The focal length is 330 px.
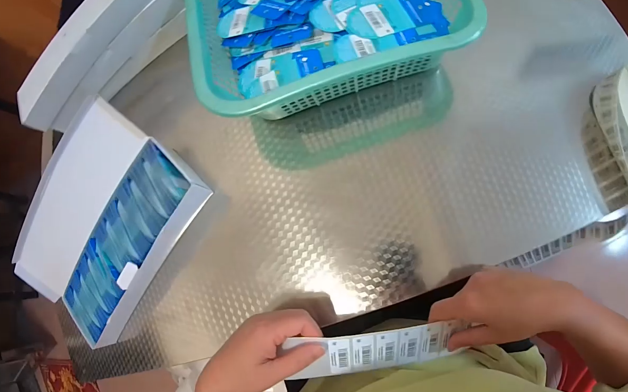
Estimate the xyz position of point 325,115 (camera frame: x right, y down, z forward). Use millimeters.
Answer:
(13, -99, 391)

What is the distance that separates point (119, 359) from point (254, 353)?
293mm

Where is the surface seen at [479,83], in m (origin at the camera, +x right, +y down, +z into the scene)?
(0.918, -0.674, 1.607)

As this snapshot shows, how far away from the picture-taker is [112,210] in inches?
14.10

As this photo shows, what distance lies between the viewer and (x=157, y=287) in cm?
37.7

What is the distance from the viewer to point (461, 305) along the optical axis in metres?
0.25

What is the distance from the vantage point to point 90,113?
333 millimetres

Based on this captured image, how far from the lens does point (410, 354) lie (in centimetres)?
27.5

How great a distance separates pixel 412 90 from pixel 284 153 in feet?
0.62

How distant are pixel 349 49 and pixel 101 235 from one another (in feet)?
1.22

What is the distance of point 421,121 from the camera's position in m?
0.43

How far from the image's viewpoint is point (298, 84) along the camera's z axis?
10.80 inches

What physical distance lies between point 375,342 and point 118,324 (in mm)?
342

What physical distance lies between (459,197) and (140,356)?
5.960 ft

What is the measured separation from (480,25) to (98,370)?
0.68 metres

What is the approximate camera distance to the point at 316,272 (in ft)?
20.09

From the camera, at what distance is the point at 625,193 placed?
0.28 m

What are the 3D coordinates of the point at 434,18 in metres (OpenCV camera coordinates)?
(0.127, -0.204, 0.308)
